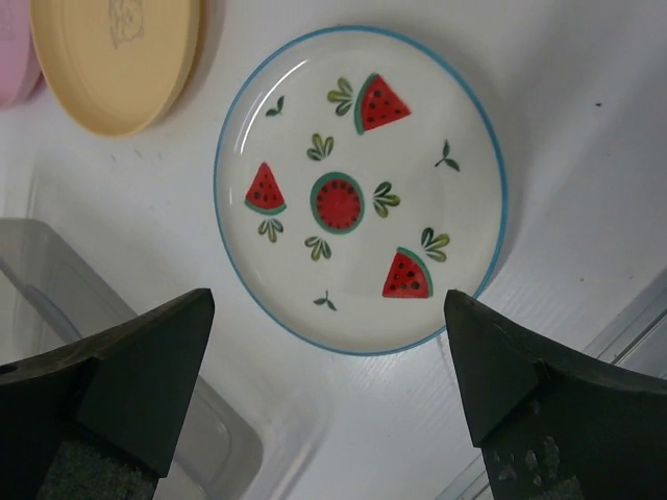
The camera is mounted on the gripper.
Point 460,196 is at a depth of 23.6 centimeters.
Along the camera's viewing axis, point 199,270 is 35.9 centimeters out.
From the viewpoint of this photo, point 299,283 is 30.7 centimeters away.
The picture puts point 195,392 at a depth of 39.6 centimeters.
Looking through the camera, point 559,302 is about 22.7 centimeters away.
